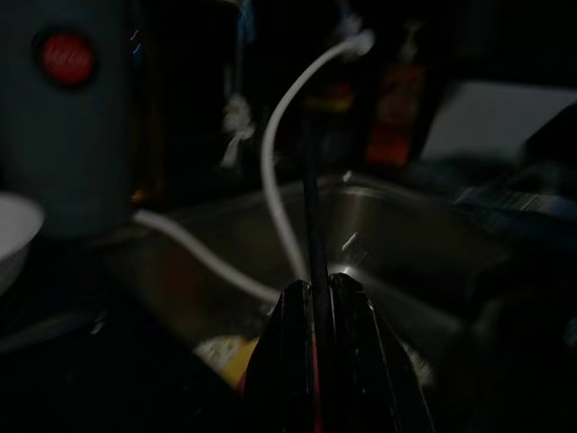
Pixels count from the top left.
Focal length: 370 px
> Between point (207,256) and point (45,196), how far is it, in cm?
19.5 cm
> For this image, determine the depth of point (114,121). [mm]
347 mm
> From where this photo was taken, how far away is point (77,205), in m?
0.345 m
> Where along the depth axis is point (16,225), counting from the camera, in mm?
282 mm
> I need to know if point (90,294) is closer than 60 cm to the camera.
yes
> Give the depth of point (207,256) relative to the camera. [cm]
46.8 cm
